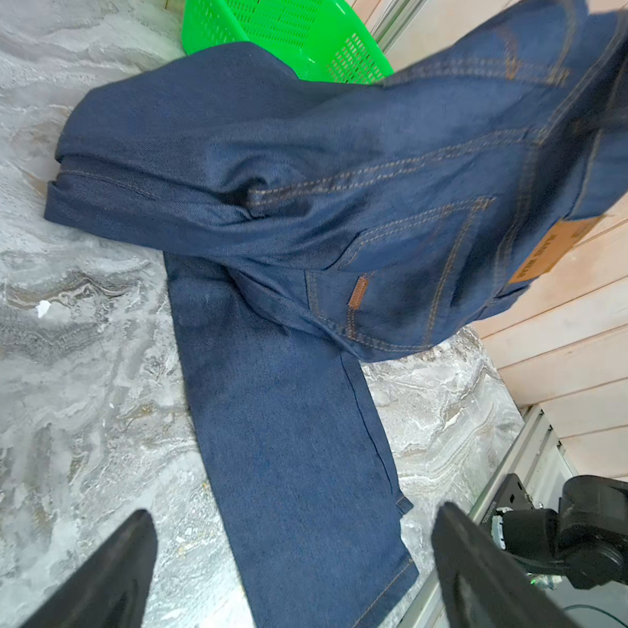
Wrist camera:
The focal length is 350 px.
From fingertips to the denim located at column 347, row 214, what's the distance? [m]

Approximately 0.209 meters

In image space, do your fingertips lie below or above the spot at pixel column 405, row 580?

Above

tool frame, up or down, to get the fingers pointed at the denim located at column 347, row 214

Up

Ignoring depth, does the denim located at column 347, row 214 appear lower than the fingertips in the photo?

No

